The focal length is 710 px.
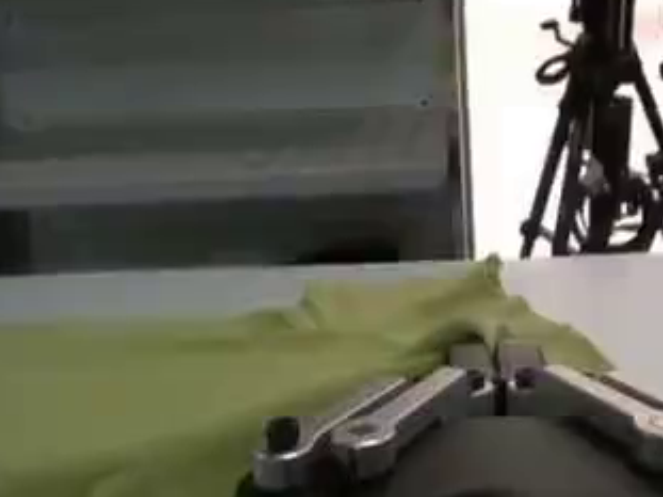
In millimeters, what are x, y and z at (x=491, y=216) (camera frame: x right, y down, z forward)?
(365, -72, 1579)

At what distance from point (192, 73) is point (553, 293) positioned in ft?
3.567

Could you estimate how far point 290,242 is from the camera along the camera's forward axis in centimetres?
149.4

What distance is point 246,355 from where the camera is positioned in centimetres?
48.5

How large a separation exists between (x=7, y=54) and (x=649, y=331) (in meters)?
1.403

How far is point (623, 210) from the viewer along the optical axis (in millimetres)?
1081

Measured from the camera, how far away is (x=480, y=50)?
1.461m

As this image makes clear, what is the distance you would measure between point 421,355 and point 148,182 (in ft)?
2.562

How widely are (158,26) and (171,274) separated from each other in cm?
92.3

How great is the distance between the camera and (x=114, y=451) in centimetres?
41.1

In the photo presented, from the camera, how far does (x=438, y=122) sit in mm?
1275

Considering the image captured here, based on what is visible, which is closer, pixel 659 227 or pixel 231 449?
pixel 231 449

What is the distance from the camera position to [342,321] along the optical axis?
50.7cm

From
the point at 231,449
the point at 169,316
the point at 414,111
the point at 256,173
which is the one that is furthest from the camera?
the point at 414,111

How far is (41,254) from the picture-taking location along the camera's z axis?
1.607 metres

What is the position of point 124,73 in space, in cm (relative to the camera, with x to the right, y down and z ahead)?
(-39.3, -34.2, 146.0)

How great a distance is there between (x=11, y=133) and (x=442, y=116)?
851 mm

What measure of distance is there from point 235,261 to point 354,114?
15.74 inches

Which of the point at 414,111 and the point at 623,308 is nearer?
the point at 623,308

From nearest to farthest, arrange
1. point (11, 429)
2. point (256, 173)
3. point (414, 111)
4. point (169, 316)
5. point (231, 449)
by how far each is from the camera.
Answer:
point (231, 449), point (11, 429), point (169, 316), point (256, 173), point (414, 111)

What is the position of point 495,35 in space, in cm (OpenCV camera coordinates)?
(34.8, -45.4, 145.2)

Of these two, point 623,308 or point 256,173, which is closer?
point 623,308

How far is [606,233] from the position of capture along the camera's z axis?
1080mm
